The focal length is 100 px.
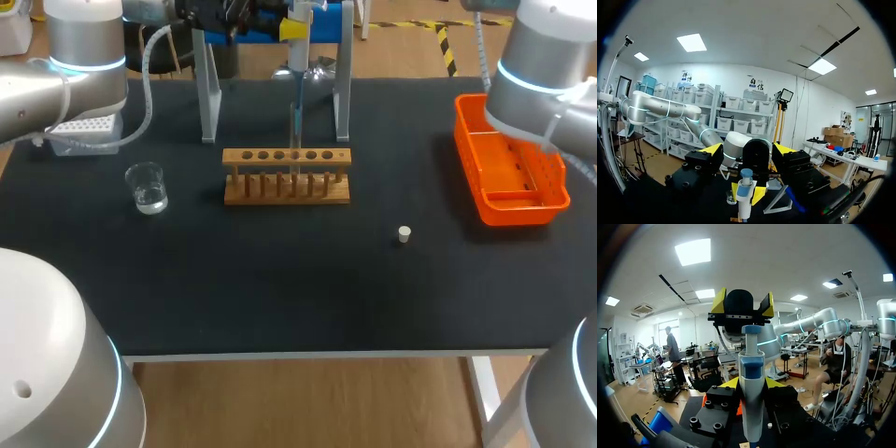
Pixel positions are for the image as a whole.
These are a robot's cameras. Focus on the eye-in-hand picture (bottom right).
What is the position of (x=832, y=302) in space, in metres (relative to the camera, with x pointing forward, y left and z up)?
(3.967, -4.715, 2.217)

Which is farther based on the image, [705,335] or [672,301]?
[705,335]

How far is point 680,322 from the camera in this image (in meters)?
4.340

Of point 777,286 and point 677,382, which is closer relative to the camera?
point 677,382

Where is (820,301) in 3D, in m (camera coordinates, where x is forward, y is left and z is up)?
(4.100, -3.713, 2.116)

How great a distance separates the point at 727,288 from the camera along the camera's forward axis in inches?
104.22

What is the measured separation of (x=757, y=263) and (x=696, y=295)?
2.161 metres

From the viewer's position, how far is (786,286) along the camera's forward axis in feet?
8.987

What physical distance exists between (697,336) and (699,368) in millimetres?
2167

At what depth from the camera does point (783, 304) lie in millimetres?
4570

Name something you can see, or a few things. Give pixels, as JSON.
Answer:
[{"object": "pipette", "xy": [751, 406]}]

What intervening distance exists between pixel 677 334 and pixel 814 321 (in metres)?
5.810

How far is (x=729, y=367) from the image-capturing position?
3.099 metres

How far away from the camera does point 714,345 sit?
3.831 m

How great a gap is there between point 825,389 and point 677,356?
347.1cm

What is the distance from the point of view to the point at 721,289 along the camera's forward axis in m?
2.589

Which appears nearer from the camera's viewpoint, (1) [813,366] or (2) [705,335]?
(1) [813,366]

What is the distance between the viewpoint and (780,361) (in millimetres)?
3857
